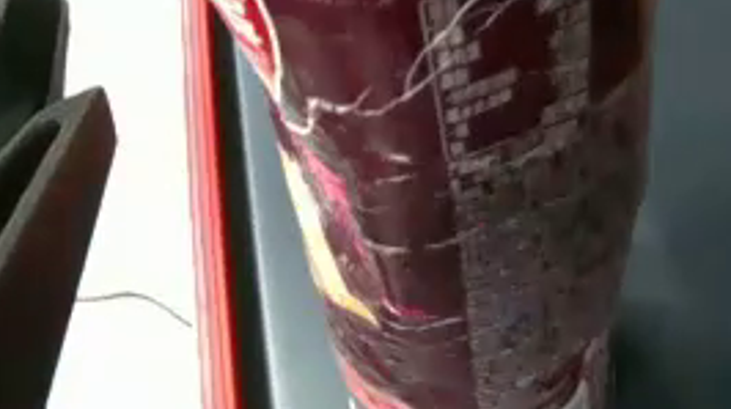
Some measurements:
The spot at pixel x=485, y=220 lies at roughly 13.1 cm from the camera.
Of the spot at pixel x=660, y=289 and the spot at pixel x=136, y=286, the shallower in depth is the spot at pixel x=660, y=289.
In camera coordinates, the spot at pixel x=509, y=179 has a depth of 12.5 cm.
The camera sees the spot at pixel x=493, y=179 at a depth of 12.4 cm.
